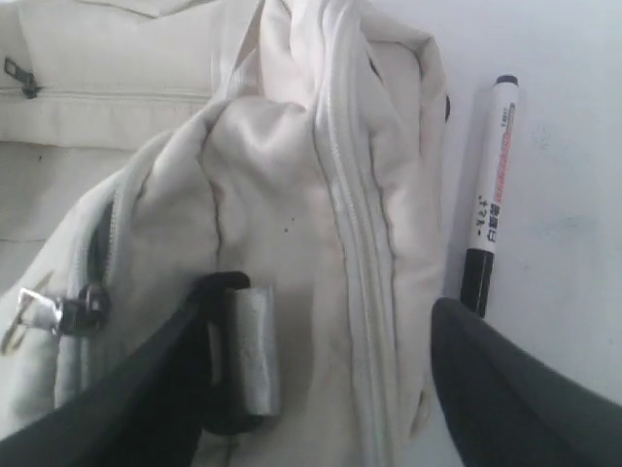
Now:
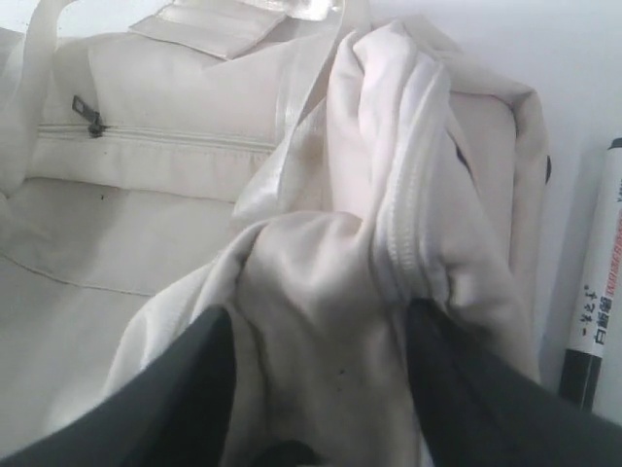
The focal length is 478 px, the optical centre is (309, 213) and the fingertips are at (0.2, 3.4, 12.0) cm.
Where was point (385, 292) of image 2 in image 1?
[325, 160]
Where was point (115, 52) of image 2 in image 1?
[47, 13]
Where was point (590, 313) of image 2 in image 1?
[483, 218]
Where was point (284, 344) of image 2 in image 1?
[240, 201]
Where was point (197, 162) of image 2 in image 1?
[137, 116]
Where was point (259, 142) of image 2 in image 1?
[197, 93]
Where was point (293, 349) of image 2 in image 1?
[248, 205]
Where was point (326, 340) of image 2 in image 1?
[277, 195]
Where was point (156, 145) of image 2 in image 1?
[94, 102]
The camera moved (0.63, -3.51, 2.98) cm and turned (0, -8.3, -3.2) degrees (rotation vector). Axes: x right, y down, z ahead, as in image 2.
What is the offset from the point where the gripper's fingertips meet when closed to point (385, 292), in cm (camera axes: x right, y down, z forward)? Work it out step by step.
Same point in image 1: (325, 160)
Lens distortion: small
Without the rotation = (325, 160) rotated by (0, 8.3, 3.2) degrees = (398, 162)
Shift in y = 162 − 292 = -130 px
Pixels from centre = 162 − 213 = -51 px
Depth = (focal length × move down − pixels from centre × move ahead) / shift = (478 × (-3.51) − (-51) × 2.98) / (-130) = (-1677.78 − (-151.98)) / (-130) = -1525.8 / (-130) = 11.7 cm
Right of the camera = (x − centre x) × depth / focal length = (385 − 309) × 11.7 / 478 = 1.9 cm
Down from the camera = (y − centre y) × depth / focal length = (292 − 213) × 11.7 / 478 = 1.9 cm
From the fingertips = (right, down, depth) − fingertips = (1.9, 1.9, 11.7) − (0.2, 3.4, 12.0) = (1.7, -1.5, -0.3) cm
Between the fingers? maybe
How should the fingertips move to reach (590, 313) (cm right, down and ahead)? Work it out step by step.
Same point in image 1: (483, 218)
Lens distortion: small
Without the rotation = (483, 218) rotated by (0, 8.3, 3.2) degrees = (566, 231)
Shift in y = 231 − 313 = -82 px
Pixels from centre = 231 − 213 = 18 px
Depth = (focal length × move down − pixels from centre × move ahead) / shift = (478 × (-3.51) − 18 × 2.98) / (-82) = (-1677.78 − 53.64) / (-82) = -1731.42 / (-82) = 21.1 cm
Right of the camera ≈ 12.2 cm
Down from the camera ≈ 4.4 cm
From the fingertips = (right, down, depth) − fingertips = (12.2, 4.4, 21.1) − (0.2, 3.4, 12.0) = (12.0, 1.0, 9.1) cm
Between the fingers? no
